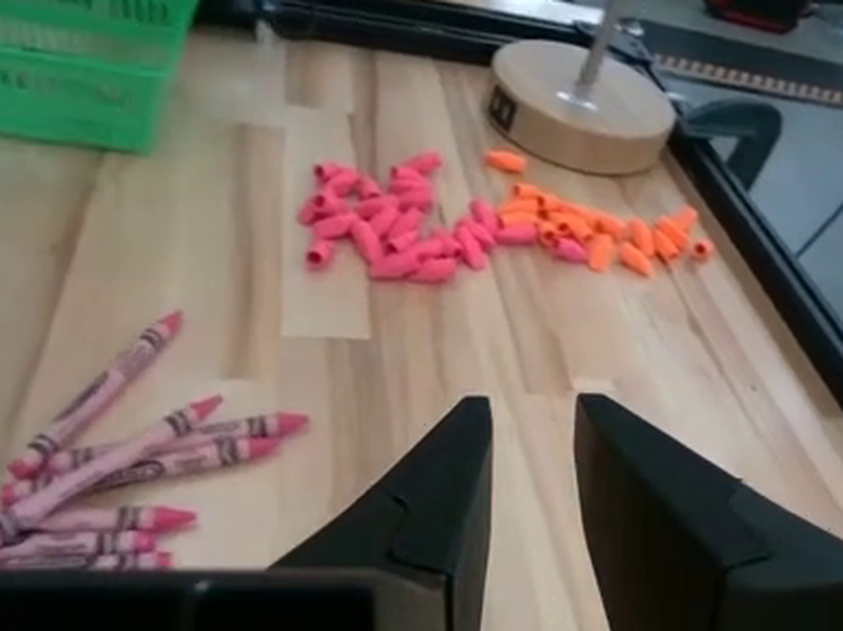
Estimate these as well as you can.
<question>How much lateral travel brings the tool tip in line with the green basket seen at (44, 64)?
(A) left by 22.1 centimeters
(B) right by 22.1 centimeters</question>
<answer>A</answer>
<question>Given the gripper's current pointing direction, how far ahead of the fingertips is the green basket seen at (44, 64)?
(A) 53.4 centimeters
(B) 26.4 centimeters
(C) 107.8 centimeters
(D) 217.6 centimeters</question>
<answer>B</answer>
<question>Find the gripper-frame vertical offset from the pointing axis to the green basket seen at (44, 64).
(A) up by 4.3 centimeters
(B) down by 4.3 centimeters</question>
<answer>A</answer>
